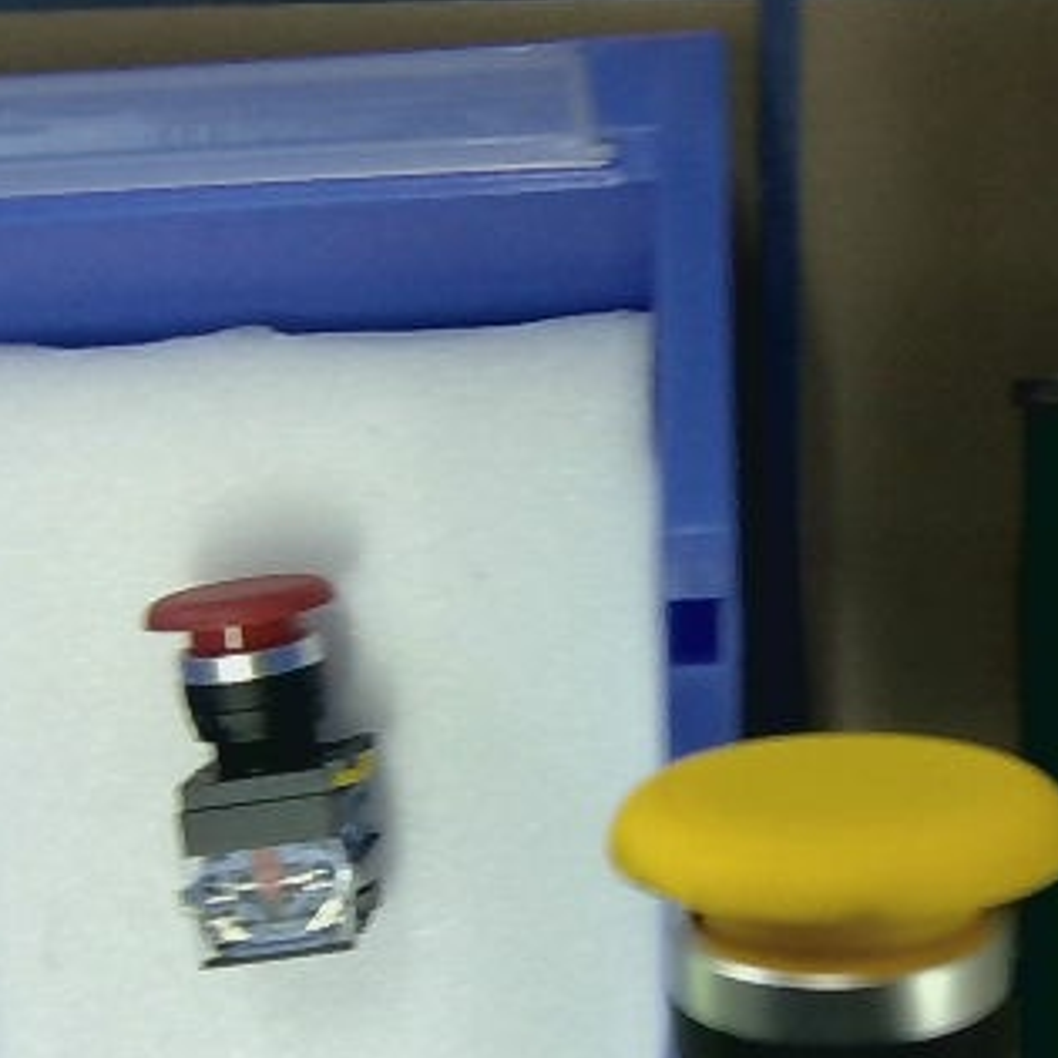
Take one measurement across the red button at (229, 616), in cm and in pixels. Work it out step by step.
Physical span ~ 3.5 cm
Edge pixels: (150, 628), (326, 603)
Apparent span = sqrt((326 - 150)**2 + (628 - 603)**2) = 178 px
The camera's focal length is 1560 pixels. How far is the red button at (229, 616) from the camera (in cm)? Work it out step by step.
Depth = focal length * physical span / apparent span = 1560 * 3.5 / 178 = 30.7 cm
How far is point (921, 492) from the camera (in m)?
0.370
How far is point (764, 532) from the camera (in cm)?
37.1
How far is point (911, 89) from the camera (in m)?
0.356
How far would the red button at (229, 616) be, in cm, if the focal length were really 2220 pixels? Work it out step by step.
Depth = focal length * physical span / apparent span = 2220 * 3.5 / 178 = 43.7 cm
